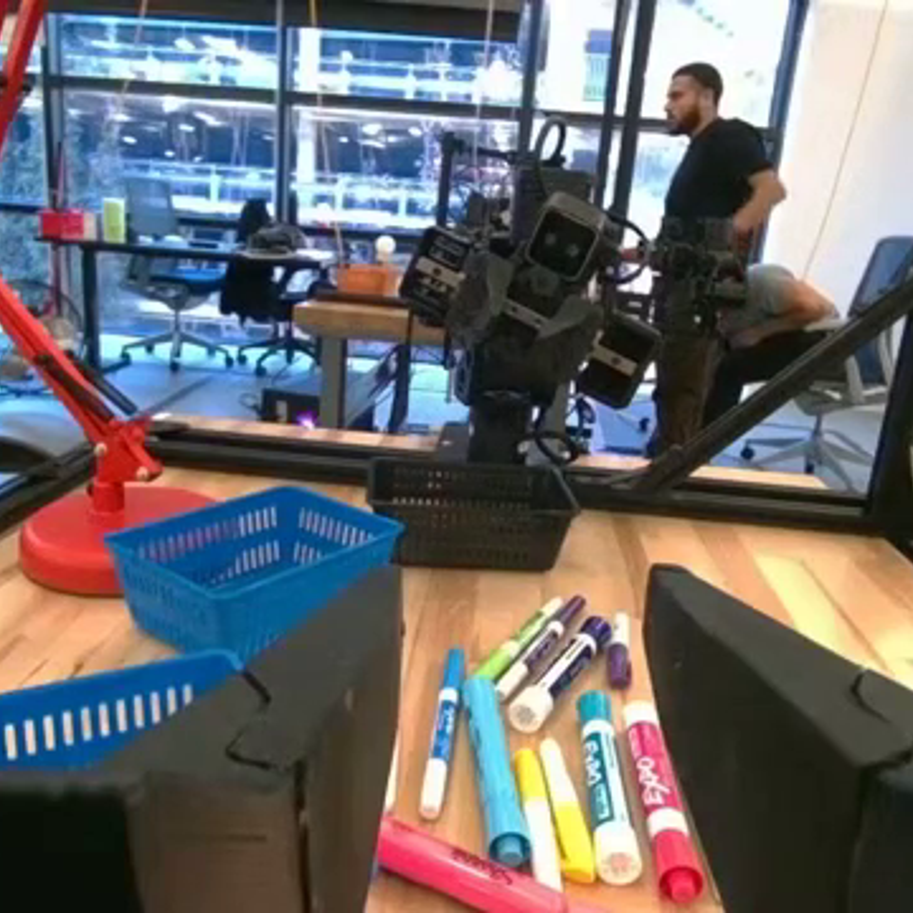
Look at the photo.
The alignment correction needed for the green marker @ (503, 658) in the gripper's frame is 17 millimeters to the right and 213 millimeters down.
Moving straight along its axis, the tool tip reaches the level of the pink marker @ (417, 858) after 148 millimeters.
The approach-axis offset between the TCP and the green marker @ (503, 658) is 314 millimeters.
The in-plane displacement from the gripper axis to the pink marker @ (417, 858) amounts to 25 millimeters to the left and 195 millimeters down.
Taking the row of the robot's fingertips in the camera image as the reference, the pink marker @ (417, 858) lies below it.
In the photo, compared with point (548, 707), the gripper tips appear higher.
